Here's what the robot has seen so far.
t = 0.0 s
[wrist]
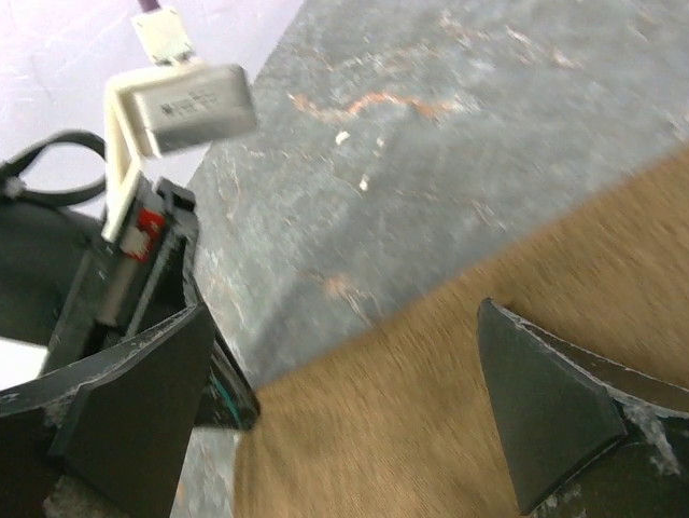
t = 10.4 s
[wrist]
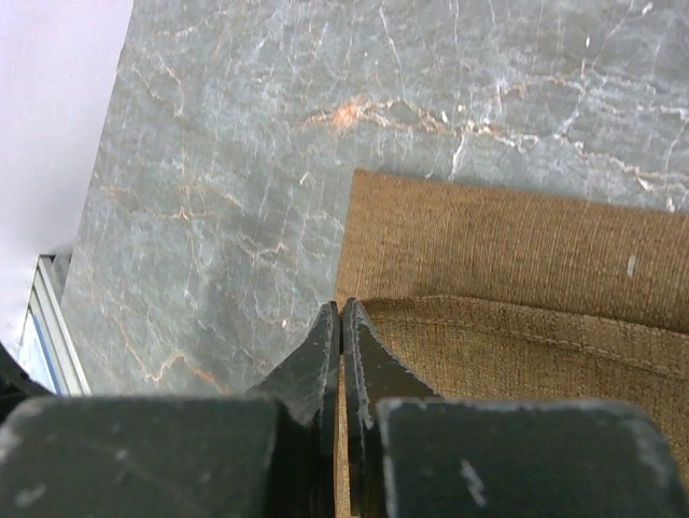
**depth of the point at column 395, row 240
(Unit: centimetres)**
18.2 cm

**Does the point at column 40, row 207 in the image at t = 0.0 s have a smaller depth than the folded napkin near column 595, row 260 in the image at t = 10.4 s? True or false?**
False

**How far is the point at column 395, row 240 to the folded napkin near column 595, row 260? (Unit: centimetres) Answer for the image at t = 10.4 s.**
7.2 cm

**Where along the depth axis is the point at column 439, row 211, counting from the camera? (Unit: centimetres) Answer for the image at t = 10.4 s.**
16.8 cm

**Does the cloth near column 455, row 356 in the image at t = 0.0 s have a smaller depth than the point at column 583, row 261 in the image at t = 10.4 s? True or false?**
False

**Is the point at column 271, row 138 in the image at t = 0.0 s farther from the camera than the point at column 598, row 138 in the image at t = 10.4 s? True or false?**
True

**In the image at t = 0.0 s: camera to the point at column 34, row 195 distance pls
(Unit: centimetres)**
17.8 cm

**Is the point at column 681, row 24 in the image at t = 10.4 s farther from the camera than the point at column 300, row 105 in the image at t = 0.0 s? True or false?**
False

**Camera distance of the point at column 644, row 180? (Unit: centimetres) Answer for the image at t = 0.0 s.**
13.2 cm

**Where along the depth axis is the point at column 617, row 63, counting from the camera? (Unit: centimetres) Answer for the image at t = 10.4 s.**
13.3 cm

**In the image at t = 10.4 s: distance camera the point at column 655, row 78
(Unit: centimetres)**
12.6 cm

